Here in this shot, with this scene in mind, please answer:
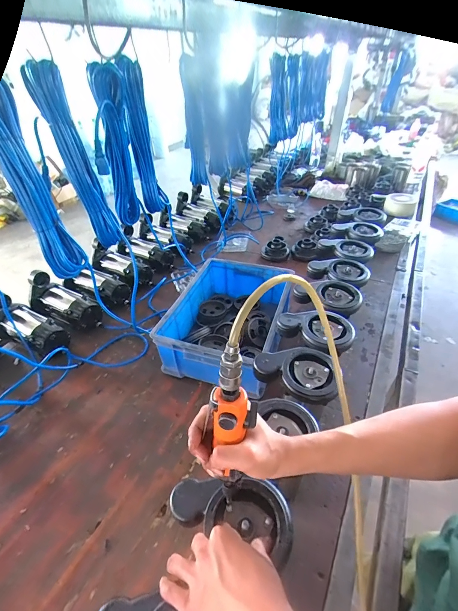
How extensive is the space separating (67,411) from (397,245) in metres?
1.390

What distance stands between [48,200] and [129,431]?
51.9 centimetres

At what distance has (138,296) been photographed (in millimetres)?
1061

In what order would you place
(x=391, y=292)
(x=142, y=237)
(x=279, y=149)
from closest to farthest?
1. (x=391, y=292)
2. (x=142, y=237)
3. (x=279, y=149)

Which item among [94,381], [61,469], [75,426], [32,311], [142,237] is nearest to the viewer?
[61,469]

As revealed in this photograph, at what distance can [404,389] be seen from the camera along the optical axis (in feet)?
2.404

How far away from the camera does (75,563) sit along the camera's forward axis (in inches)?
19.92

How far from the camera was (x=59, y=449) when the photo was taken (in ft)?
2.121

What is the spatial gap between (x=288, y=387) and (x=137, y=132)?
2.318 feet

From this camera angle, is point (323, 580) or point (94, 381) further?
point (94, 381)

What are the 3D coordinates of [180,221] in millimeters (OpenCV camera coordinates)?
(-240, -412, 1430)

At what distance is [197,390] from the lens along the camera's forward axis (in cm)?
77.7

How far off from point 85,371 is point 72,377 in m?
0.034

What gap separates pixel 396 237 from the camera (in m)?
1.344

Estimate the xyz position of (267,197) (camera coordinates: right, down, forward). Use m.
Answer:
(0.228, -0.634, 1.706)

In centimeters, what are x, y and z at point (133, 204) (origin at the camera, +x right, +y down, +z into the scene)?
(-26.1, -27.6, 79.9)

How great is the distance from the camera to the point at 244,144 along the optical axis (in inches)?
46.51

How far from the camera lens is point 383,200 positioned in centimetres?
174.1

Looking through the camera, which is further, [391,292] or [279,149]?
[279,149]

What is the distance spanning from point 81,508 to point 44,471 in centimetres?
13.4

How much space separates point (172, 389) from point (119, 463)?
207 millimetres

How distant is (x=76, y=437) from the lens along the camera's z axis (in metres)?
0.686
